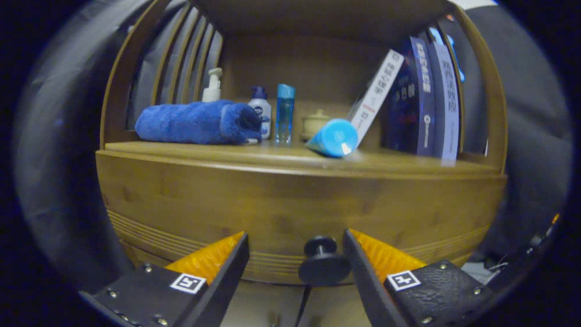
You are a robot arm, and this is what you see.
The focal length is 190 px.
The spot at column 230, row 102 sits 23.4 cm from the camera.
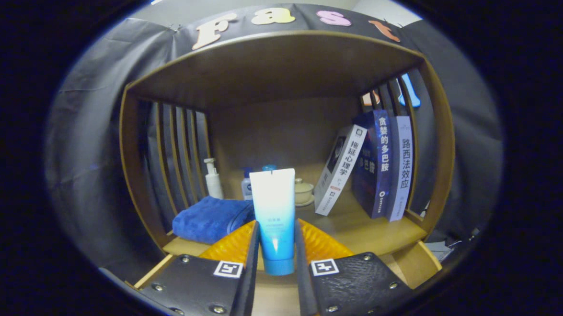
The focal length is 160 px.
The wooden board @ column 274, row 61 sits 22.5 cm from the camera.
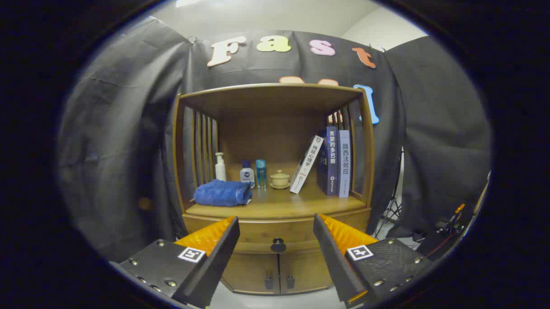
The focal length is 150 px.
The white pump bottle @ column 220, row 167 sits 57.7 cm from the camera.
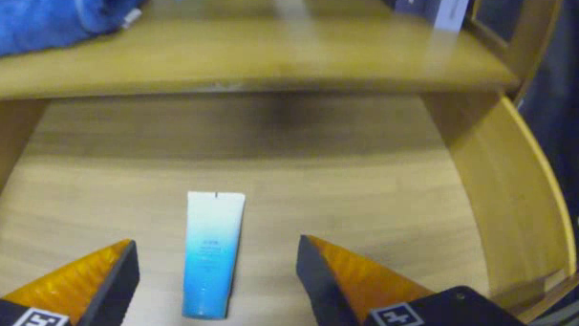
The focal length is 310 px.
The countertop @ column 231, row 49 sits 20.8 cm from the camera.
